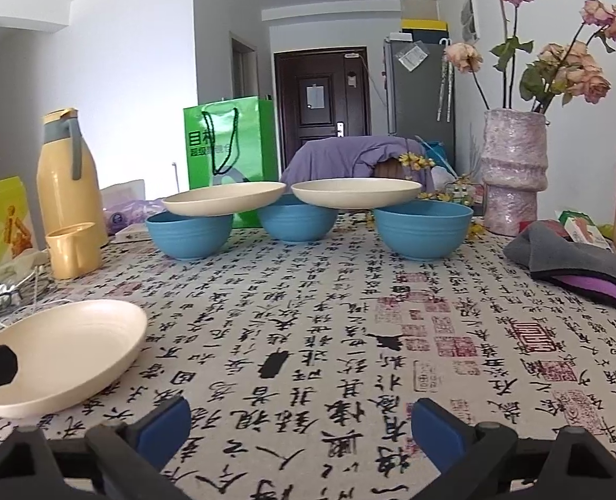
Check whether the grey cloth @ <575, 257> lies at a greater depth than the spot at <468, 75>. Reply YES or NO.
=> NO
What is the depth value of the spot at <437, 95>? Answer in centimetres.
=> 290.9 cm
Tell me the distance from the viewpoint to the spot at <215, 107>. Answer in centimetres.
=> 74.2 cm
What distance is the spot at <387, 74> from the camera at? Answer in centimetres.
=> 299.4 cm
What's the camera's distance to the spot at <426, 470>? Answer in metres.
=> 0.181 m
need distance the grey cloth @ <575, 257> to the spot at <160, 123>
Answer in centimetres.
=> 307.5 cm
